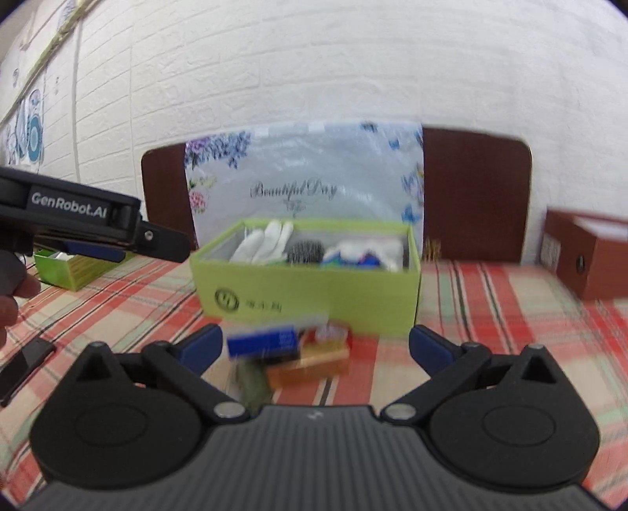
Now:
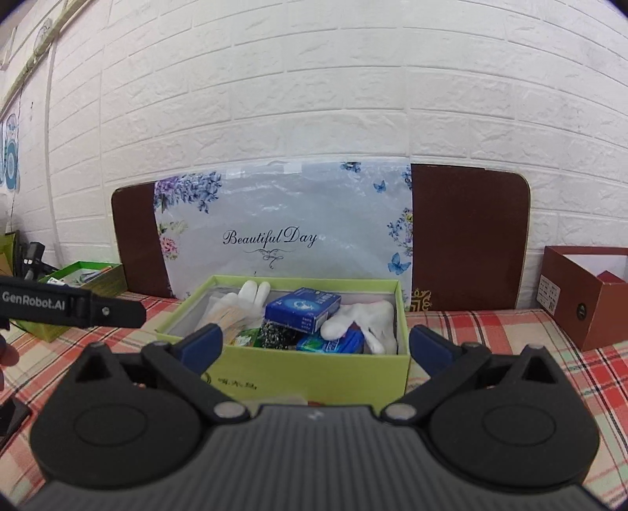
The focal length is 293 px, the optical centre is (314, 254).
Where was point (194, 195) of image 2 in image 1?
[224, 153]
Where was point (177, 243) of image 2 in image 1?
[206, 197]
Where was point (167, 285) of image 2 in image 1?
[193, 239]
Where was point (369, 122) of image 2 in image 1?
[385, 89]
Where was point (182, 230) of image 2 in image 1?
[211, 185]
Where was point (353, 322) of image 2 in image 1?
[369, 250]
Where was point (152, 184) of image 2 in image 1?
[183, 144]
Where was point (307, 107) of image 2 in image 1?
[329, 75]
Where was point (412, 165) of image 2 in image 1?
[424, 128]
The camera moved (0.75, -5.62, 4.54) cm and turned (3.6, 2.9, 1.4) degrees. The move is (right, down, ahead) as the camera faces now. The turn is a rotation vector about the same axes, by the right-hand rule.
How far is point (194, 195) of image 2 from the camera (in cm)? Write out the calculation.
In image 1: (224, 153)
Lens distortion: too large to triangulate
Estimated depth ~ 49.7 cm
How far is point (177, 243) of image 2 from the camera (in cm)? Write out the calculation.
In image 1: (206, 197)
Lens distortion: too large to triangulate
Estimated depth ~ 53.2 cm
